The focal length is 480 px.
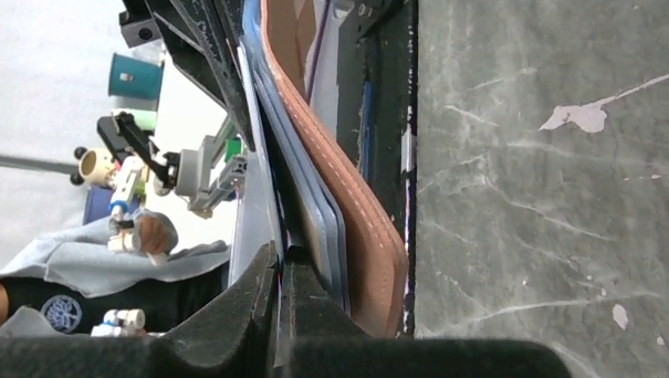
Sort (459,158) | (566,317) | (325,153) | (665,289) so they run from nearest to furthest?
(325,153), (665,289), (566,317), (459,158)

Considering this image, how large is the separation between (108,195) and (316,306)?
2650 mm

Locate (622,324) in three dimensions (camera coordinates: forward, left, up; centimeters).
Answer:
(18.0, -10.4, -4.9)

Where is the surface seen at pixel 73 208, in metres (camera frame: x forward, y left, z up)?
(2.527, 1.433, -0.105)

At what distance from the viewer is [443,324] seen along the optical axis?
0.272 metres

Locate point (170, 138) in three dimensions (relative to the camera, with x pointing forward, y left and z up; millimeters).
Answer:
(2627, 917, 281)

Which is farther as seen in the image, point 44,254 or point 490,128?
point 44,254

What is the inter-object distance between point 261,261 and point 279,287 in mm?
18

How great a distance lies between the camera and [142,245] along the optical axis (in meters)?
1.016

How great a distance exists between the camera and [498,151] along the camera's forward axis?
254mm

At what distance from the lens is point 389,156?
35.7 centimetres

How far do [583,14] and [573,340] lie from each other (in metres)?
0.139

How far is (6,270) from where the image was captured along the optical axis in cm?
105.1

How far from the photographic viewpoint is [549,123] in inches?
8.88

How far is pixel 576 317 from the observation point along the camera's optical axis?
19.7 cm

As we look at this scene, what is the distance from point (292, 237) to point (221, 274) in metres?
1.079

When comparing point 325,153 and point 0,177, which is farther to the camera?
point 0,177

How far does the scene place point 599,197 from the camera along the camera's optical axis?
196 millimetres

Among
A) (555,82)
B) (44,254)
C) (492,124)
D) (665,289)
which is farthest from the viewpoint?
(44,254)

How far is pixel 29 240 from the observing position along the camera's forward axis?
2.421 metres

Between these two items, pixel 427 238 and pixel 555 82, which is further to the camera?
pixel 427 238

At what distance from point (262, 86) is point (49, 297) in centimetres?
111.3

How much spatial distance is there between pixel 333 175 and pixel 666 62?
0.136m
